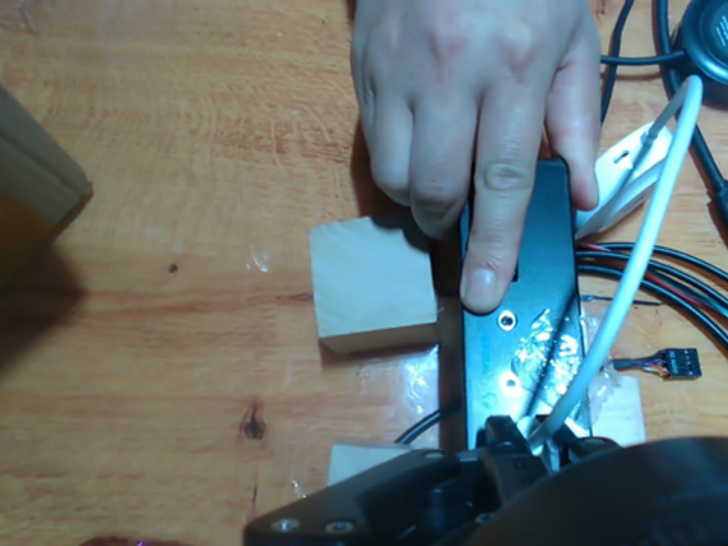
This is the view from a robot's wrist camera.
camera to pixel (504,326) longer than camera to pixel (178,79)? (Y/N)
N
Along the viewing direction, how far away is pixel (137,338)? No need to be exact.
Around 0.33 metres.
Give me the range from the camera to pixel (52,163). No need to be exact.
I'd estimate 0.32 metres.
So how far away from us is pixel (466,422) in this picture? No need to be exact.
0.23 metres.
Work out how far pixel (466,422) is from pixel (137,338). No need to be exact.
I'd say 0.18 metres.
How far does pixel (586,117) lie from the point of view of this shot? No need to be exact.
Approximately 0.24 metres.
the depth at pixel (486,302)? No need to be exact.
Maybe 0.23 metres.
